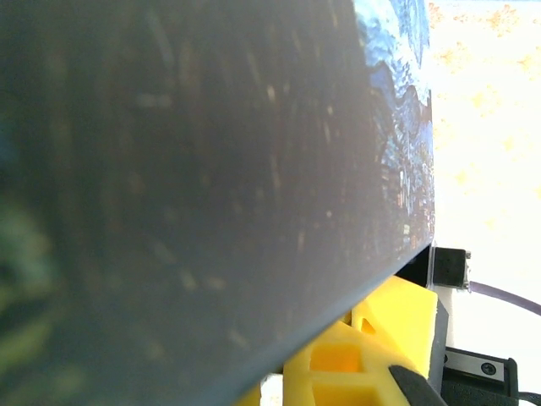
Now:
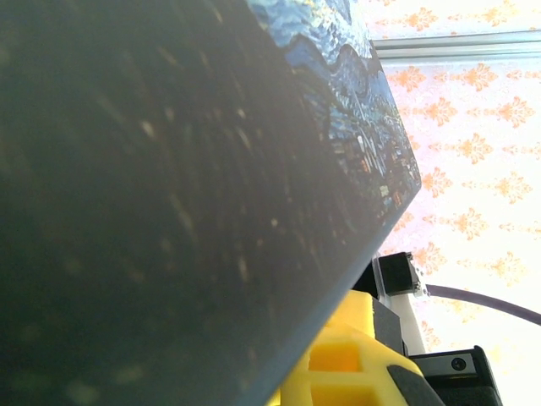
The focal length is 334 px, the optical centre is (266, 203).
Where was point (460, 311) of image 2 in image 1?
hidden
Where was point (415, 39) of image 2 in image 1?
out of view
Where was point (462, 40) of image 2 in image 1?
out of view
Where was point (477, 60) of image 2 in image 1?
[505, 0]
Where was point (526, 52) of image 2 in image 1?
out of view
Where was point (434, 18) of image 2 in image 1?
out of view
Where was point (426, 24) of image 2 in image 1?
out of view
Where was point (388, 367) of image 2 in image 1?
on the gripper
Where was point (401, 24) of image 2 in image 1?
out of view
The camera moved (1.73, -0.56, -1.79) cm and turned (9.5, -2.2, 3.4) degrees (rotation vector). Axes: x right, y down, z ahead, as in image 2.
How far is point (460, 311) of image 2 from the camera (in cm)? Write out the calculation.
Match in image 1: hidden, so can't triangulate
Depth: about 57.3 cm
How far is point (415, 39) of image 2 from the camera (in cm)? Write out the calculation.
Match in image 1: out of view, so can't triangulate
Depth: about 65.2 cm
